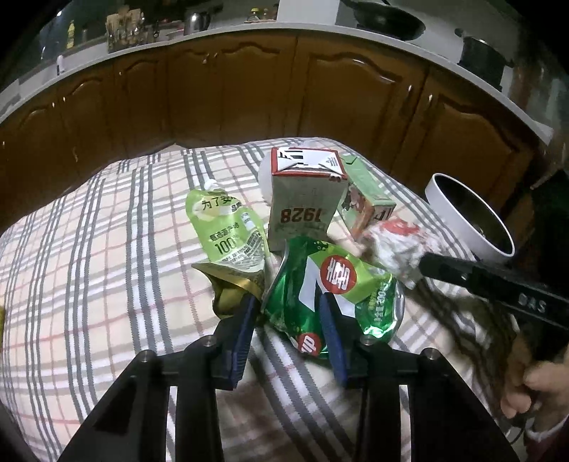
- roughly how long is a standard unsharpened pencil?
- about 19 cm
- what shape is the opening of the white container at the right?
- round
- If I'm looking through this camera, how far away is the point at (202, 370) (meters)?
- Approx. 0.062 m
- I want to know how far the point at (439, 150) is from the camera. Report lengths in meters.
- Approx. 0.558 m
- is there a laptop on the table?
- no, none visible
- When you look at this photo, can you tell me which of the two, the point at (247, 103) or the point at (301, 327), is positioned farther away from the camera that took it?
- The point at (247, 103)
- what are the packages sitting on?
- They're on a table covered with a plaid cloth.
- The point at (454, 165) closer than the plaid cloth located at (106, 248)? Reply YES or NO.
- NO
